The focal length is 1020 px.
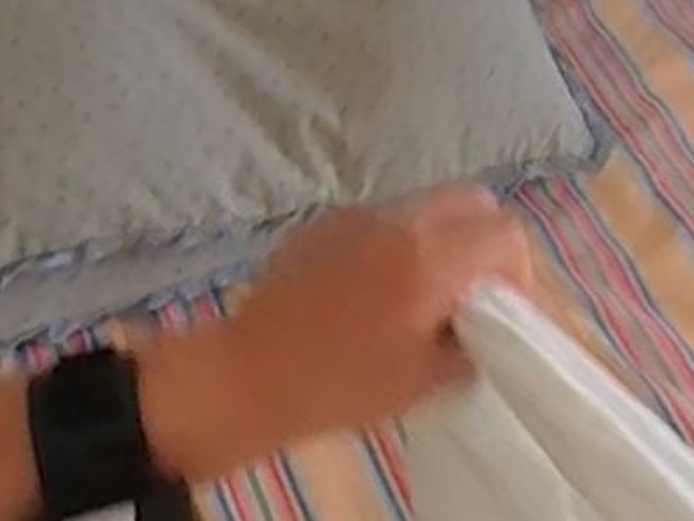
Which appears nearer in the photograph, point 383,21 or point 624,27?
point 383,21

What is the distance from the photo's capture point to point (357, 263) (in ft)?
1.169

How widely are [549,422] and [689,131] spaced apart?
3.117ft

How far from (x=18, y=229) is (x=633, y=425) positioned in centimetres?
66.0

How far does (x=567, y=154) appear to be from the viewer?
1038mm

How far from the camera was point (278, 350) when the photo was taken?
0.357 metres

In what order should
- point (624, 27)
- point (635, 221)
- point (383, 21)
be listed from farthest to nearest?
1. point (624, 27)
2. point (635, 221)
3. point (383, 21)

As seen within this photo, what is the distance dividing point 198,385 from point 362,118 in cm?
65.4

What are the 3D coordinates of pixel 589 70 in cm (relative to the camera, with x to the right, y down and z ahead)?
(29.1, -22.7, 120.5)

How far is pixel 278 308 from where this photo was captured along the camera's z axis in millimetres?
363

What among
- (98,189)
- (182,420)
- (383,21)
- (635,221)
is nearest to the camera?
(182,420)

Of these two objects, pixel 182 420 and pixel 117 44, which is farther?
pixel 117 44

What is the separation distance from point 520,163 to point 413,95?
13.5cm

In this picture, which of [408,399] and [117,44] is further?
[117,44]

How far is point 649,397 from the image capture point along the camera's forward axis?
1002mm

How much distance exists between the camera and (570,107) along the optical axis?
39.95 inches

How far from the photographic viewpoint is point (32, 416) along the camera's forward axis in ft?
1.118

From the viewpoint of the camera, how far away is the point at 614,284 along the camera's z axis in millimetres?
1061

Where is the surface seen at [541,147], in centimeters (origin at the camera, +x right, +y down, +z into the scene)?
(19.7, -11.5, 102.7)

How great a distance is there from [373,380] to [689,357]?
758mm

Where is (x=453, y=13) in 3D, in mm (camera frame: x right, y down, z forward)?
(106, -247, 1005)

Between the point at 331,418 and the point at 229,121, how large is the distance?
64.2 centimetres

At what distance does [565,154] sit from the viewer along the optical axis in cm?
103.7
